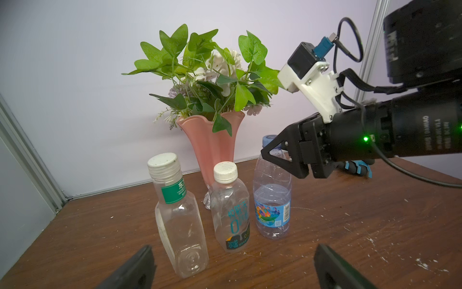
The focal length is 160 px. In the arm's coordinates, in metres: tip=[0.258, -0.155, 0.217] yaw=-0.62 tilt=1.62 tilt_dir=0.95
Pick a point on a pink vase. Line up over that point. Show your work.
Pink vase: pixel (213, 145)
Spot straight below the gripper: below the picture
Gap right in the picture: about -0.041 m
Gap up in the picture: about 0.251 m
Picture right, in the arm's axes = (cos(yaw), sin(yaw)) = (cos(-0.62), sin(-0.62)) = (0.814, -0.581)
Picture up, in the arm's axes = (-sin(yaw), cos(yaw)) = (0.581, 0.814)
Move = gap right * picture right + gap up * picture up = -0.041 * (0.814, -0.581) + 0.251 * (0.581, 0.814) = (0.112, 0.228) m
New position = tip + move = (0.258, -0.155) + (0.112, 0.228) = (0.370, 0.073) m
Length of the move = sqrt(0.112^2 + 0.228^2) = 0.254 m
Lined up to begin with (within 0.02 m)? 0.254 >= 0.02, so no
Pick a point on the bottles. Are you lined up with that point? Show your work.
Bottles: pixel (182, 224)
Spot straight below the gripper: below the picture
Gap right in the picture: about -0.076 m
Gap up in the picture: about 0.115 m
Picture right, in the arm's axes = (cos(yaw), sin(yaw)) = (cos(-0.62), sin(-0.62)) = (0.814, -0.581)
Picture up, in the arm's axes = (-sin(yaw), cos(yaw)) = (0.581, 0.814)
Move = gap right * picture right + gap up * picture up = -0.076 * (0.814, -0.581) + 0.115 * (0.581, 0.814) = (0.005, 0.138) m
New position = tip + move = (0.258, -0.155) + (0.005, 0.138) = (0.263, -0.017) m
Length of the move = sqrt(0.005^2 + 0.138^2) = 0.138 m
Lined up (within 0.02 m)? 0.138 >= 0.02, so no
